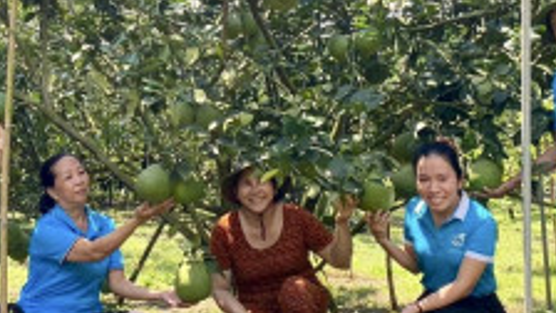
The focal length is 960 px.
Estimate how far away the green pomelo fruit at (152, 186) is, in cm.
344.9
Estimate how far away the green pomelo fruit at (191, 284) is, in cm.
371.1
